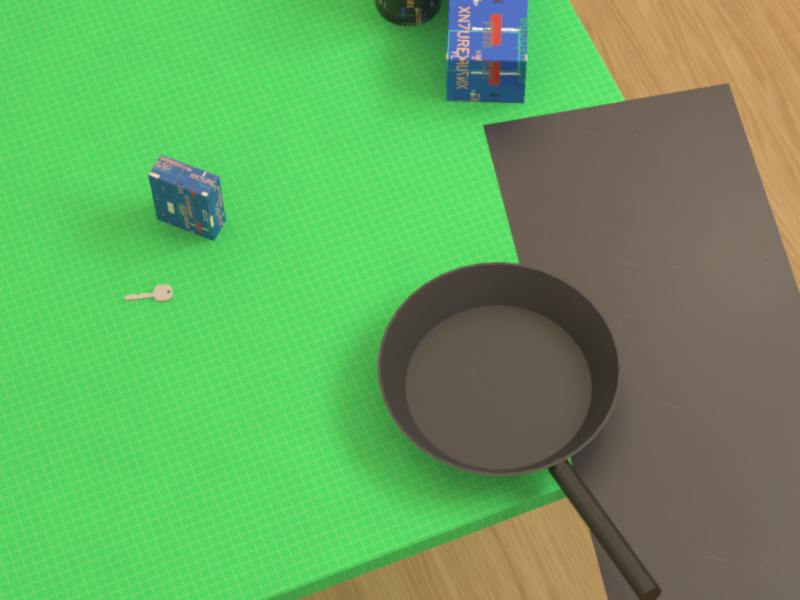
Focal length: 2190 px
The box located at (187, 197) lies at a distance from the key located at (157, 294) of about 0.11 metres.
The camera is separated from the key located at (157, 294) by 2.25 metres.
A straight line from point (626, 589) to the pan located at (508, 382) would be 0.25 metres long.
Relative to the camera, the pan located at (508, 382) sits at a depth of 2.19 metres.
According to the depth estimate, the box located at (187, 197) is 2.23 metres from the camera.
